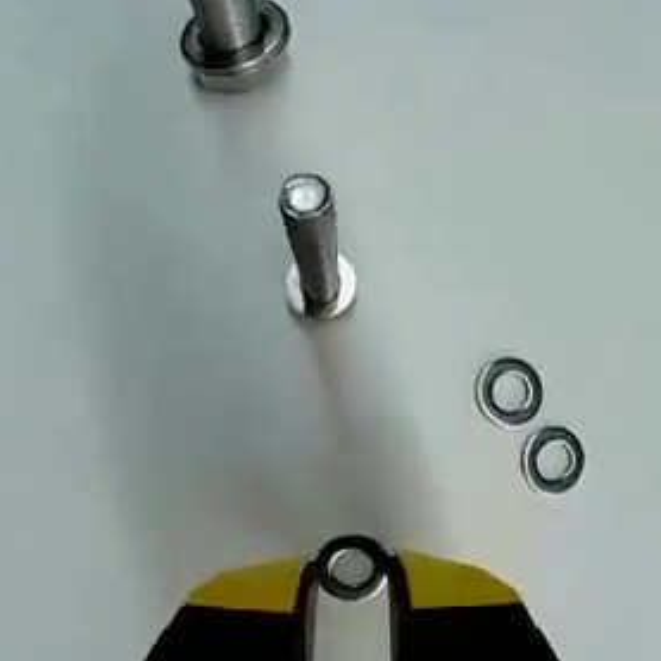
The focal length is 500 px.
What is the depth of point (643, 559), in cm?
12.3
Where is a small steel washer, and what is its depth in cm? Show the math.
Position in the image: (507, 364)
Edge pixels: (508, 357), (508, 426)
Size in pixels = 426 − 357 = 69 px
True size ≈ 1.9 cm
Distance from the camera = focal length × true size / size in pixels = 500 × 1.9 / 69 = 13.8 cm
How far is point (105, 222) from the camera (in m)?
0.147
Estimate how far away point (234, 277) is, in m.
0.142
